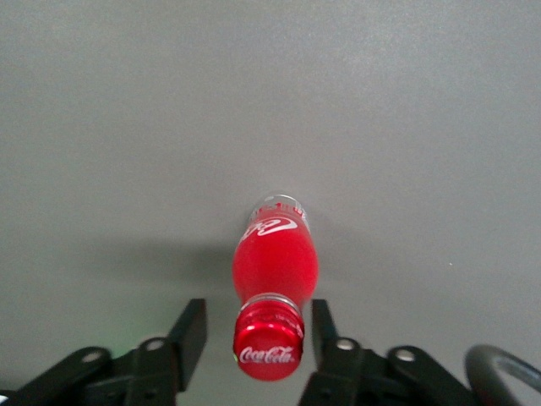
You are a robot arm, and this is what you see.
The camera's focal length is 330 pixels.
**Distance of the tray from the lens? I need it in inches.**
I can't find the tray in this picture.

**Give the pixel coordinates of the coke bottle.**
(275, 266)

